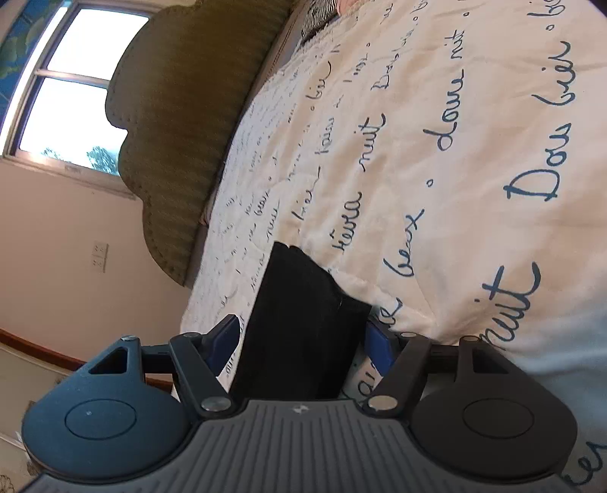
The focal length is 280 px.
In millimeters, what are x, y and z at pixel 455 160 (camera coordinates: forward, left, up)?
(113, -71, 44)

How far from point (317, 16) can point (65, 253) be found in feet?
5.387

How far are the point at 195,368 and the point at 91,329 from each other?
71.51 inches

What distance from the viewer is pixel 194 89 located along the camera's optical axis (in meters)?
1.220

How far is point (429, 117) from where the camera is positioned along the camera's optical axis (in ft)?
0.428

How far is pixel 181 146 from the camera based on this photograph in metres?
1.282

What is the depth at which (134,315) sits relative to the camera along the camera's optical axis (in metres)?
1.422

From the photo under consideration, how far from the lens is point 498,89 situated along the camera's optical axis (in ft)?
0.291

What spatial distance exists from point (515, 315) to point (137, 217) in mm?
1582

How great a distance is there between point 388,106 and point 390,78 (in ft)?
0.087

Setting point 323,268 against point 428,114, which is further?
point 323,268

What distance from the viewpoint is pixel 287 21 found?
1.268 metres

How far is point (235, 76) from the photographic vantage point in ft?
4.198

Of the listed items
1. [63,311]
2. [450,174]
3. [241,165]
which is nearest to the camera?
[450,174]

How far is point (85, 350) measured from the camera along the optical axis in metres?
1.324

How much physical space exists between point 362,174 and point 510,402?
15.8 cm

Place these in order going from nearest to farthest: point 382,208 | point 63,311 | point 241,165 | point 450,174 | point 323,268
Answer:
point 450,174, point 382,208, point 323,268, point 241,165, point 63,311

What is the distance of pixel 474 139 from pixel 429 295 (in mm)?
75

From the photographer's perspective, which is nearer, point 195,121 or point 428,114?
point 428,114

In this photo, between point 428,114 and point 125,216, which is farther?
point 125,216

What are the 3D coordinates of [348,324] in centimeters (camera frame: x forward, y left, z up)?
(13.5, -2.2, -3.4)

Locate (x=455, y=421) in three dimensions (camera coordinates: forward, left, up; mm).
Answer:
(46, -33, -35)

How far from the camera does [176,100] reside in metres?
1.200
